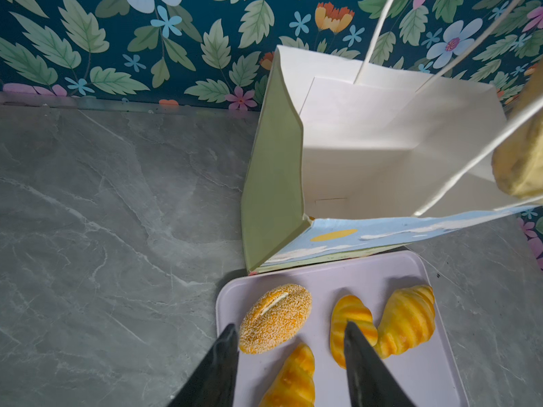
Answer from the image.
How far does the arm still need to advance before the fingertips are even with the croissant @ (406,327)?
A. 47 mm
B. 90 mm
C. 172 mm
C

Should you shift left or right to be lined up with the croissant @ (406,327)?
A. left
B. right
B

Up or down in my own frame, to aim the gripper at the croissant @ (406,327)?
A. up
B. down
B

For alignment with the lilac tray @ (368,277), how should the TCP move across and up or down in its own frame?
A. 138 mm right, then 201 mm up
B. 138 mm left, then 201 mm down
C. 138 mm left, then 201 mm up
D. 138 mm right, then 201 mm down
D

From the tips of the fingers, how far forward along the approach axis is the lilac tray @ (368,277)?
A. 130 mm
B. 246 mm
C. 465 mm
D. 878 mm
B

